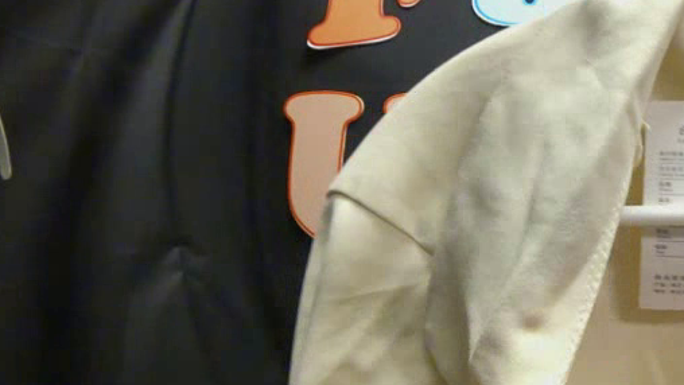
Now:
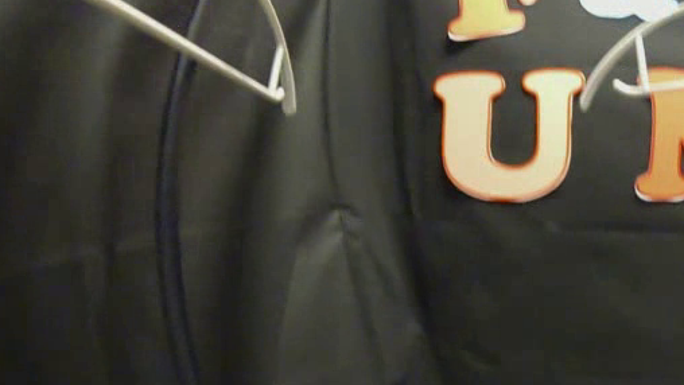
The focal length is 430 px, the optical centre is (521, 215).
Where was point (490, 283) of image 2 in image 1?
hidden
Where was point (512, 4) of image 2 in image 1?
[388, 6]
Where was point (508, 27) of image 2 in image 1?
[378, 34]
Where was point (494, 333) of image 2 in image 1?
out of view
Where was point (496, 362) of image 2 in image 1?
out of view
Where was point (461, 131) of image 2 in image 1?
[309, 161]
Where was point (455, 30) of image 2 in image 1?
[316, 36]
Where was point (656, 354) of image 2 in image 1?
out of view
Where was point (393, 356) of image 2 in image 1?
out of view
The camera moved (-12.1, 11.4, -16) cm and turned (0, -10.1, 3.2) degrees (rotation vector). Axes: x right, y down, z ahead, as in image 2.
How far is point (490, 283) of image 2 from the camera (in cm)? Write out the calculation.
In image 1: hidden, so can't triangulate
Estimated depth ≈ 92.4 cm
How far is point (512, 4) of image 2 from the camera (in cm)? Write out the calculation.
In image 1: (388, 6)
Lens distortion: too large to triangulate
Estimated depth ≈ 86.6 cm
